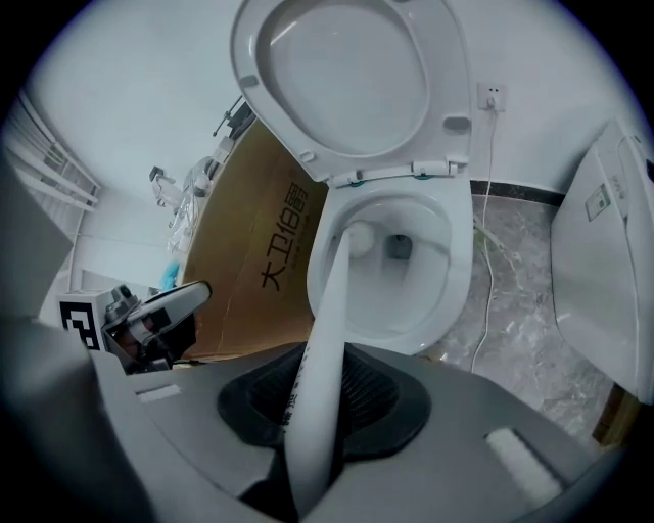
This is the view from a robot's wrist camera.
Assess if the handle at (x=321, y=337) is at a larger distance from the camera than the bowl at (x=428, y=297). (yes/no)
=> no
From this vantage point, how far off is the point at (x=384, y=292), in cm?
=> about 43 centimetres
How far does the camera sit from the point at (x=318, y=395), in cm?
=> about 7 centimetres
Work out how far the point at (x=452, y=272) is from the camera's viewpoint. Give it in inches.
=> about 9 inches
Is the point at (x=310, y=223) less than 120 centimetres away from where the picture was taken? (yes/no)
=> yes
